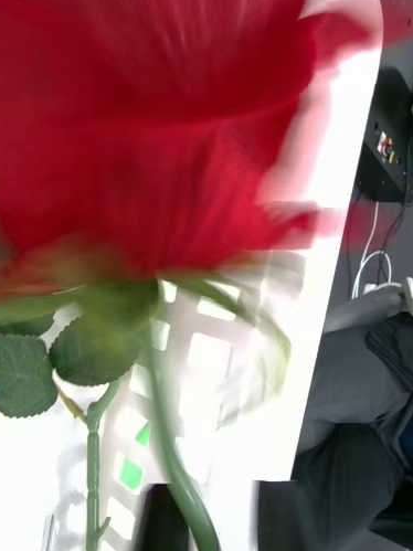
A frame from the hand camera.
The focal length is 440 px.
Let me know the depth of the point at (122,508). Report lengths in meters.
Roughly 0.221 meters.
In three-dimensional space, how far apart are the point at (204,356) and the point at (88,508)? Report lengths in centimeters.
About 11.0 centimeters apart.
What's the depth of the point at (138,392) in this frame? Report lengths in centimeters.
22.4 centimeters or so.
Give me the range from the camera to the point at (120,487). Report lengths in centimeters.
Depth: 22.2 centimeters.
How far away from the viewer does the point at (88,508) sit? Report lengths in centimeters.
That's 22.8 centimeters.
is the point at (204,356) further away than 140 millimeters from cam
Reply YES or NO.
YES
